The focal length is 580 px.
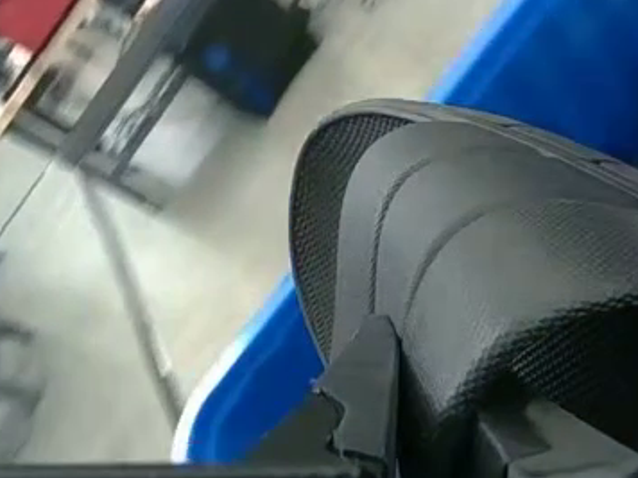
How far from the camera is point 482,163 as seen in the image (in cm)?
11.5

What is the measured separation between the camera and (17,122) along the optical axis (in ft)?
8.709

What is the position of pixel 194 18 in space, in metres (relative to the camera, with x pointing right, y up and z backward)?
(-0.531, 0.946, -2.518)

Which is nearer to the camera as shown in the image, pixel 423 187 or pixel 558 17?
pixel 423 187

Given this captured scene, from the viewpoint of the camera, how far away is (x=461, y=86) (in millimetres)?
306

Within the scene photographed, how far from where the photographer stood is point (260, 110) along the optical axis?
2759 mm

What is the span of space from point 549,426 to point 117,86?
2.897 metres

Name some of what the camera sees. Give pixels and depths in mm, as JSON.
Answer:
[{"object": "black slide", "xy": [543, 299], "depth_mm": 76}]

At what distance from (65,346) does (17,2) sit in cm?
171.6

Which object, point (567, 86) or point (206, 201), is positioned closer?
point (567, 86)

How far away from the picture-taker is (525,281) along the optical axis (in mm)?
80

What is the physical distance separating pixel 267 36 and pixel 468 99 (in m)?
2.532

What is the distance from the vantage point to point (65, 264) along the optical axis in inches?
143.77

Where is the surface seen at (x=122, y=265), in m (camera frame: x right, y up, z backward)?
(-1.032, -0.142, -3.122)

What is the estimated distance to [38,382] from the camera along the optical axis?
318.3 cm

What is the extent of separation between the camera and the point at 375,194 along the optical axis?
129 millimetres

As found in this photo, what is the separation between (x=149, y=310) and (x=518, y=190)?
9.101 feet

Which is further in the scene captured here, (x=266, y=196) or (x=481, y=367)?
(x=266, y=196)
